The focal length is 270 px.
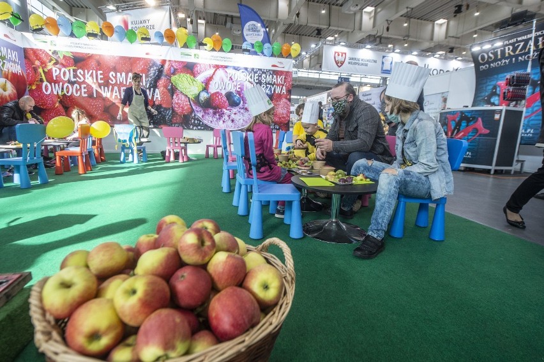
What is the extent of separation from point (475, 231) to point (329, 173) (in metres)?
1.78

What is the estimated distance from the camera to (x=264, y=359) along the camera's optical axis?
2.71 feet

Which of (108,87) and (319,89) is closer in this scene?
(108,87)

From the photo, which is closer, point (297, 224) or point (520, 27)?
point (297, 224)

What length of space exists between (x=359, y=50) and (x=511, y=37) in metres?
4.66

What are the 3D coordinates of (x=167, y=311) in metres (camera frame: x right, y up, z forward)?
(-0.27, -0.33, 0.69)

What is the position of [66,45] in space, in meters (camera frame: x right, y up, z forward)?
(-5.98, 3.96, 7.91)

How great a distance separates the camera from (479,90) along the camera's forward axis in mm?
8039

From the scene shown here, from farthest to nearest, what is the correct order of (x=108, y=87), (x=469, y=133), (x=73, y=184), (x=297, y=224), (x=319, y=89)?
(x=319, y=89) → (x=108, y=87) → (x=469, y=133) → (x=73, y=184) → (x=297, y=224)

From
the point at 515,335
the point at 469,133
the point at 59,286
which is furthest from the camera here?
the point at 469,133

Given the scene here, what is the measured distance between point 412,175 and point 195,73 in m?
8.16

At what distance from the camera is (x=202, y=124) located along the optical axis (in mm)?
9156

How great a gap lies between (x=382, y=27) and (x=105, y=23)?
37.2 feet

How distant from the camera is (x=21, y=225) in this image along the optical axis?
265 cm

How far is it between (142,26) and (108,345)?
33.1ft

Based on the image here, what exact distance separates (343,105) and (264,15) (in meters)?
10.0

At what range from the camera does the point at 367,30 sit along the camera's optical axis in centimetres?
1241

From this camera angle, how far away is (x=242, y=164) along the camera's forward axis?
280 centimetres

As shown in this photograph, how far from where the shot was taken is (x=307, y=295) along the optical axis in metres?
1.69

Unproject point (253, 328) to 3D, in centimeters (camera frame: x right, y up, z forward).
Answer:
(-5, -42, 77)

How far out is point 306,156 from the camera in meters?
4.11

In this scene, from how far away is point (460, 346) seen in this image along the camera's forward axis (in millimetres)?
1336
